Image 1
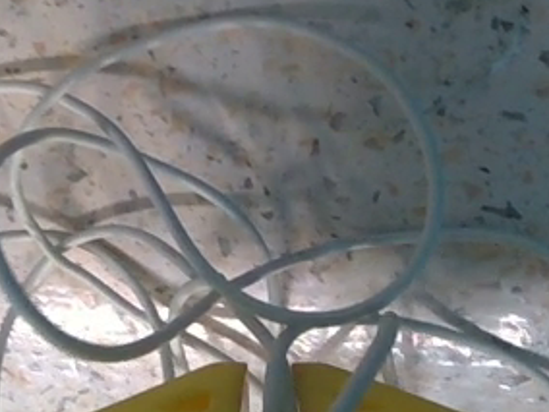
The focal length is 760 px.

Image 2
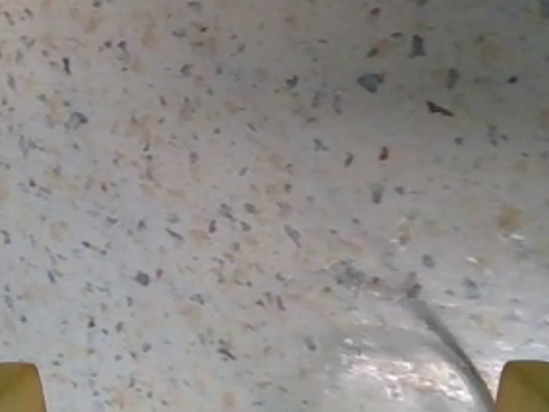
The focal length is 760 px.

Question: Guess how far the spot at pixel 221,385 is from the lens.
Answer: I'd say 6.3 inches.

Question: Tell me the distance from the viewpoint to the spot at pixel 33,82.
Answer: Looks like 6.5 inches.

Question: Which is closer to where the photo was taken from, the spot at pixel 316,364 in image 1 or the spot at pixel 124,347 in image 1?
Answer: The spot at pixel 316,364 in image 1, by the look of it.

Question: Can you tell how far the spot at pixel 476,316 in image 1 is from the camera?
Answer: I'd say 4.6 inches.

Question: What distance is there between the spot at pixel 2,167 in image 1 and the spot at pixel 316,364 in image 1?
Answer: Estimated: 2.5 inches.

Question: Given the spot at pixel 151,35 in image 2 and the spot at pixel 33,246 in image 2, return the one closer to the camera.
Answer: That's the spot at pixel 151,35 in image 2.

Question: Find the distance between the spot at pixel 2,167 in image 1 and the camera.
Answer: That's 4.8 inches.

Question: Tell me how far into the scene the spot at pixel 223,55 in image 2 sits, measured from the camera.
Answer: Roughly 5.3 inches.

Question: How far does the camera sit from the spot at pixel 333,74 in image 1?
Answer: It's roughly 4.2 inches from the lens.

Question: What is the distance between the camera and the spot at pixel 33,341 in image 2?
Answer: It's about 7.6 inches away.

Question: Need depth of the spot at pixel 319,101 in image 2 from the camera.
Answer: Maybe 5.0 inches.

